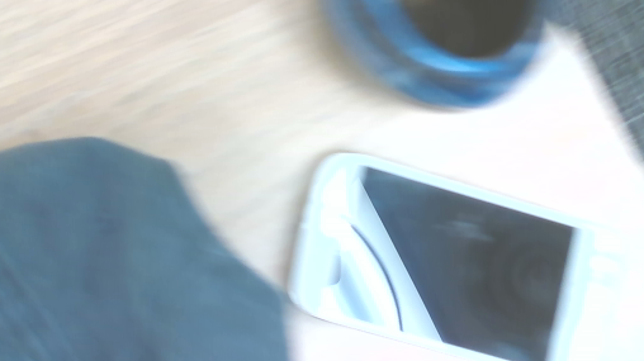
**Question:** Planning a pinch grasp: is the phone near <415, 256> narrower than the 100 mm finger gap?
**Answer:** yes

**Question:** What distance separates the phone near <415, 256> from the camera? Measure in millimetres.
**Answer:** The camera is 310 mm from the phone near <415, 256>.

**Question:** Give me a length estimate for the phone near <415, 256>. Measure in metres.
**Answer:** Maybe 0.139 m.

